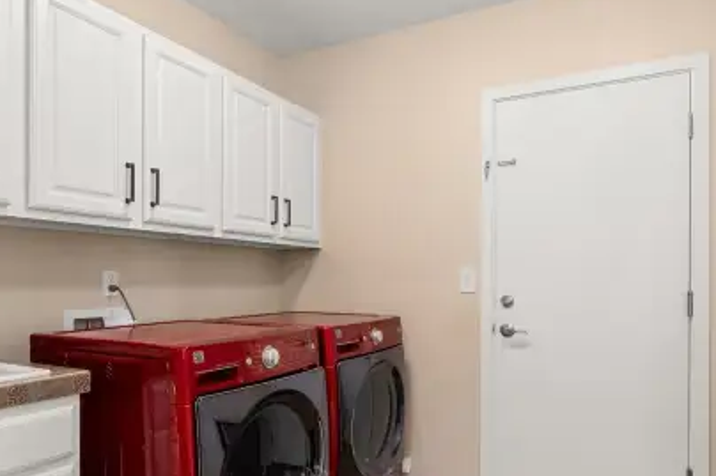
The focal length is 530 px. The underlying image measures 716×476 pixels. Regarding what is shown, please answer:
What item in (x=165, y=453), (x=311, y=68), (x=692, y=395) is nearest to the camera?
(x=165, y=453)

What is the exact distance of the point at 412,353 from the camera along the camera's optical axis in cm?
279

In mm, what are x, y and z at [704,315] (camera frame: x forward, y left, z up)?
(2172, -1417, -325)

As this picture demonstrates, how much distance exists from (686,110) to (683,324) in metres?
0.89

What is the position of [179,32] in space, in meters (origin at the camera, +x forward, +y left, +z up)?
(2.62, 0.84, 0.96)

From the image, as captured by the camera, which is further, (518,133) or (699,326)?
(518,133)

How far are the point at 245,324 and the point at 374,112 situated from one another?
1.45m

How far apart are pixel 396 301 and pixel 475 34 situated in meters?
1.41

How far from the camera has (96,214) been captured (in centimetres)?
182

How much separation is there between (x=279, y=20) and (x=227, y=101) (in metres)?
0.73

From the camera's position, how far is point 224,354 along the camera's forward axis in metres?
1.53

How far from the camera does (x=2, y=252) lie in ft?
6.06

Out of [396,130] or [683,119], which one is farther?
[396,130]

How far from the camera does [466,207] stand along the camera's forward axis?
2.72 metres

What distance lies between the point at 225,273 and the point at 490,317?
139 centimetres

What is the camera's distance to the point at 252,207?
2.52m

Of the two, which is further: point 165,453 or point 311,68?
point 311,68

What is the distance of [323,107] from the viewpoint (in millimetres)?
3175

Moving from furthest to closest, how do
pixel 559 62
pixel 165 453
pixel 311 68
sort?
pixel 311 68 → pixel 559 62 → pixel 165 453

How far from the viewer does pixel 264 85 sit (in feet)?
10.5

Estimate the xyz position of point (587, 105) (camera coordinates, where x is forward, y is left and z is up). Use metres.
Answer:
(2.49, -1.03, 0.59)

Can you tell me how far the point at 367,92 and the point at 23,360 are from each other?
2115 millimetres

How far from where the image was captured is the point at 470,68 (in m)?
2.78
